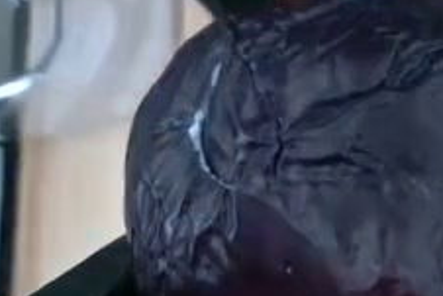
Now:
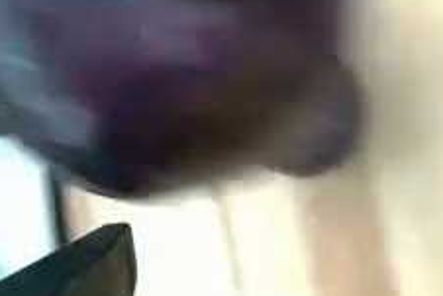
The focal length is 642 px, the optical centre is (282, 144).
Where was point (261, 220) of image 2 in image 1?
hidden
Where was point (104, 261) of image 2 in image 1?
on the gripper
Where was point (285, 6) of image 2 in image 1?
moved
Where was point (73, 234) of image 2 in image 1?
[14, 272]
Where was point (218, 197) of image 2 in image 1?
hidden
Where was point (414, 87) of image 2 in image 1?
hidden
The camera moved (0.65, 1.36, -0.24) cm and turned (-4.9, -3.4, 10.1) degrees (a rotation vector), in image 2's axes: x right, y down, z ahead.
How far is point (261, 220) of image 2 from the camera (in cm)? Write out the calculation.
Match in image 1: hidden, so can't triangulate
Depth ≈ 34.5 cm
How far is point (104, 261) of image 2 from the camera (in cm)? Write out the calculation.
Match in image 1: it moves with the camera, so can't triangulate
Depth ≈ 9.2 cm
